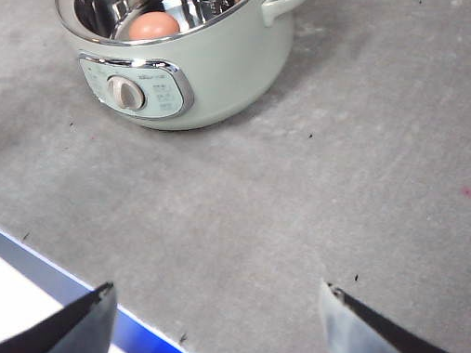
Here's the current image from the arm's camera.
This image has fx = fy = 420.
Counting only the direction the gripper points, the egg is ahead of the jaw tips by 39.4 cm.
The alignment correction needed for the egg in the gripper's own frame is 7.7 cm to the left and 9.5 cm up.
